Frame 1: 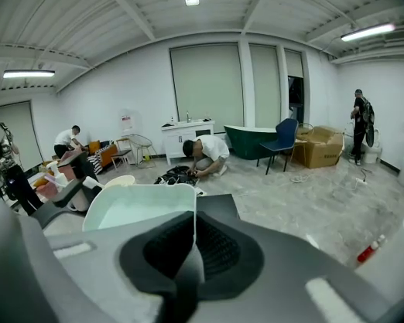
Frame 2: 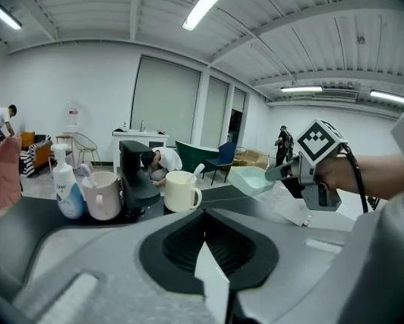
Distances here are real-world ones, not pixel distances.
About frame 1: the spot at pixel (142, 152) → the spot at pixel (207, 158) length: 1.91 metres
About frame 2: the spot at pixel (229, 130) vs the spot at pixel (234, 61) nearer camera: the spot at pixel (234, 61)
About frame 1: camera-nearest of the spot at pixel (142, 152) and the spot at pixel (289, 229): the spot at pixel (289, 229)
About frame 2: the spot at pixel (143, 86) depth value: 2.12 metres
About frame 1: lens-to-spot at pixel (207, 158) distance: 1.62 metres
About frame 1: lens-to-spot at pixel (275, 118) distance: 2.64 metres
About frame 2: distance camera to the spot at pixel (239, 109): 3.69 metres
